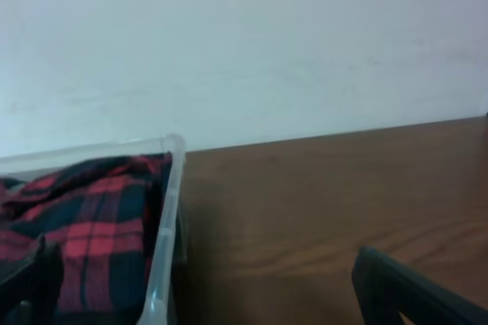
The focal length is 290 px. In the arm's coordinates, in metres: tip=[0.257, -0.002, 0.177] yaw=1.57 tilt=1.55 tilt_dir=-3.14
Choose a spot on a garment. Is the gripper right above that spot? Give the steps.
Garment: pixel (90, 204)
Spot straight below the gripper: below the image
Offset right in the image ~ -0.093 m
Offset up in the image ~ 0.107 m
Image right, in the arm's axes = (cos(yaw), sin(yaw)) = (cos(1.57), sin(1.57)) = (0.001, 1.000)
Image up, in the arm's axes = (-sin(yaw), cos(yaw)) = (-1.000, 0.001)
Move = offset right * image right + offset up * image up = -0.093 * (0.001, 1.000) + 0.107 * (-1.000, 0.001) = (-0.107, -0.093) m
Goal = tip + move = (0.257, -0.002) + (-0.107, -0.093) = (0.150, -0.095) m
Distance to move = sqrt((-0.107)**2 + (-0.093)**2) = 0.142 m
Lined up (within 0.02 m)? 0.142 >= 0.02, so no
